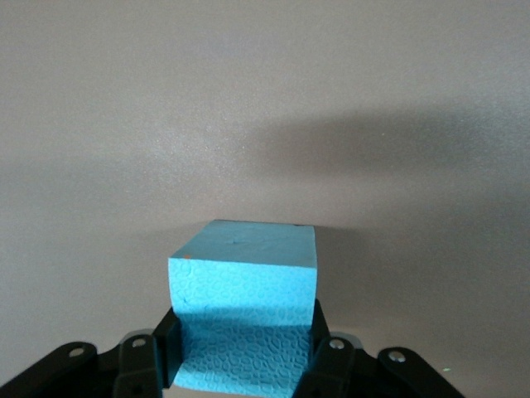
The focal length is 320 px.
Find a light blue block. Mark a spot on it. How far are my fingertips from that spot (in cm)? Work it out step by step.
Where the fingertips would meet: at (247, 324), depth ≈ 16.4 cm
Light blue block: at (243, 277), depth ≈ 12.9 cm
Ahead = object depth − fingertip depth = 12.9 − 16.4 = -3.5 cm
Right of the fingertips ≈ 0.1 cm
Down from the fingertips ≈ -3.2 cm
Straight-line distance = √(ahead² + right² + down²) = √((-3.5)² + 0.1² + (-3.2)²) = 4.7 cm
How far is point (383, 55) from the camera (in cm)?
16.0
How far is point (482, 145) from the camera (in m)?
0.161
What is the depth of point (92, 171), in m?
0.192
